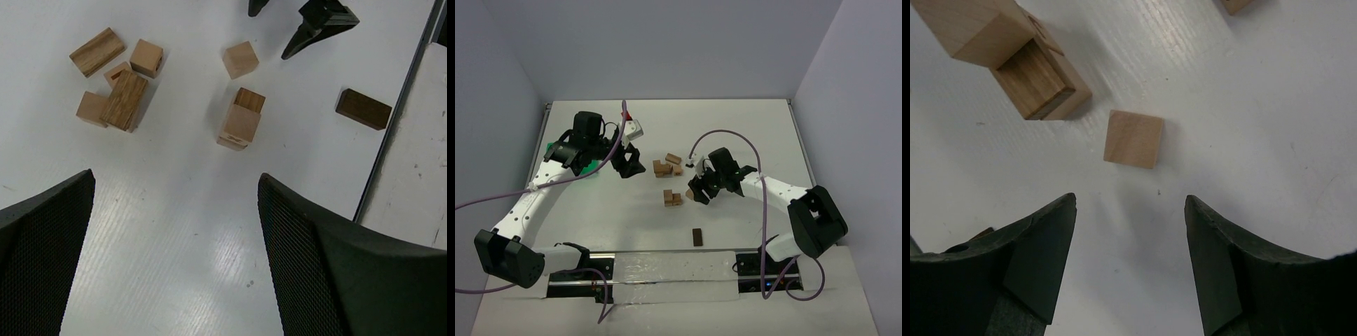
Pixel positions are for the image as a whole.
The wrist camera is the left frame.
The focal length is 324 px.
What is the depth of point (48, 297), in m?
0.103
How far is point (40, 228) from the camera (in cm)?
9.6
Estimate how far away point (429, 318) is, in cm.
4.8
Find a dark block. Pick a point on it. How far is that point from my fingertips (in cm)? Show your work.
Where the fingertips would meet: at (173, 178), depth: about 14.9 cm
Dark block: at (364, 109), depth: about 38.7 cm
Forward = object depth - fingertip depth = 38.7 - 14.9 = 23.8 cm
Right of the fingertips: about 22.0 cm
Down from the fingertips: about -5.5 cm
Distance = sqrt(forward^2 + right^2 + down^2) = sqrt(23.8^2 + 22.0^2 + (-5.5)^2) = 32.9 cm
